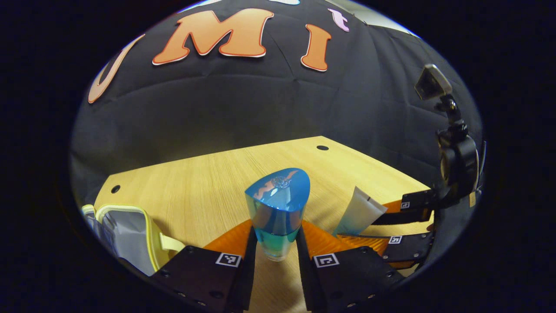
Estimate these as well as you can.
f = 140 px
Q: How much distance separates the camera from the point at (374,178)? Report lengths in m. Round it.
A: Roughly 0.38 m from the viewpoint.
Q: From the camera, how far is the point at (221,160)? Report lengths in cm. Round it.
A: Depth: 47 cm.
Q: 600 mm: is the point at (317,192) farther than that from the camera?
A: no
